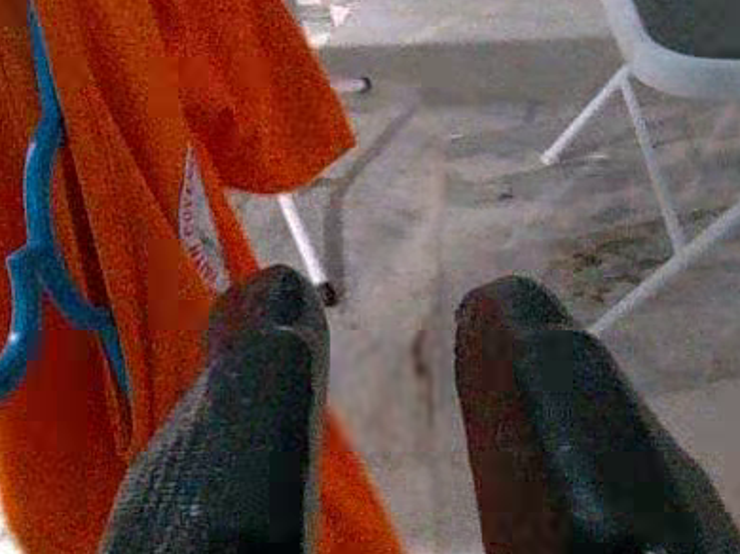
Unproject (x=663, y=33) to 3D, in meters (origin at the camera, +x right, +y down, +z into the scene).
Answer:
(0.302, -0.252, 0.817)

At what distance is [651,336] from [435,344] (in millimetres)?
279

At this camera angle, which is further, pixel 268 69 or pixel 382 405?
pixel 382 405

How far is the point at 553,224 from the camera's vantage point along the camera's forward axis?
118.0cm

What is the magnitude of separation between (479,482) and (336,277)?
40.95 inches

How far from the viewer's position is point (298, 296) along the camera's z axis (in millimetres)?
93

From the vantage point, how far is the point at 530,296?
9.3 centimetres

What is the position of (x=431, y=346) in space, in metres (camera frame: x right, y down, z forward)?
(0.080, 0.092, 1.028)

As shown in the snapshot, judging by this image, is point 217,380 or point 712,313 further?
point 712,313

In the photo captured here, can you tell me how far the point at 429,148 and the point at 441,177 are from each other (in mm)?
80

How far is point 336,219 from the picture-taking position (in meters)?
1.214

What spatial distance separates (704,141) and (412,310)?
60.5 centimetres

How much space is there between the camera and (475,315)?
95mm

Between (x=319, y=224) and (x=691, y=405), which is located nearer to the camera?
(x=691, y=405)

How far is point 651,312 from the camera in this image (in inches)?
41.31

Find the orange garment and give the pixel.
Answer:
(86,129)

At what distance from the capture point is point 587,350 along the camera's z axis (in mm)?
76

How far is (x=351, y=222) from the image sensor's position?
47.46 inches
